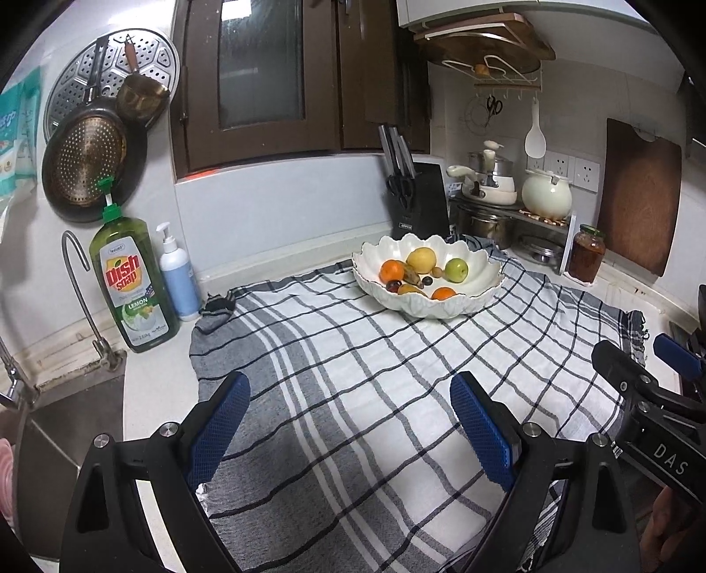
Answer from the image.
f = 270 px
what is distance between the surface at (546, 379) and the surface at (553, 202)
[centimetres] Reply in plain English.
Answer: Between the surface at (546, 379) and the surface at (553, 202), the distance is 52.0 centimetres.
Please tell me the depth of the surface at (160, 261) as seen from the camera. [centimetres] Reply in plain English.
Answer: Seen from the camera, the surface at (160, 261) lies at a depth of 39.0 centimetres.
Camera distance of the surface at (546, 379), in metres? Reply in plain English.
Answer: Looking through the camera, the surface at (546, 379) is about 0.295 metres away.
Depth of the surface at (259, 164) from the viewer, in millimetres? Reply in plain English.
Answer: The camera sees the surface at (259, 164) at a depth of 495 millimetres.
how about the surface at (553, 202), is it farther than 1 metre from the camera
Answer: no
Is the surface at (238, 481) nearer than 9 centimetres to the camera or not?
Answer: no
